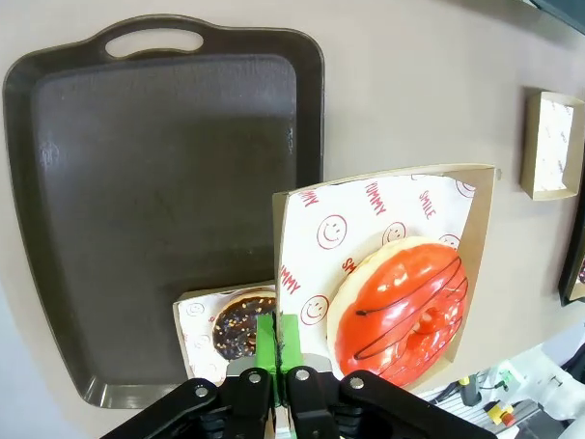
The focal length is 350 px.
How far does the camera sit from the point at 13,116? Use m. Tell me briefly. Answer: Roughly 0.23m.
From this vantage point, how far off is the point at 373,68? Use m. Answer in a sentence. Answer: The camera is 0.32m from the point at 373,68.
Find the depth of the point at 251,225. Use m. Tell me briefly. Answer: Close to 0.34m.
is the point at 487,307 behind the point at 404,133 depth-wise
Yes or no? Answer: Yes.
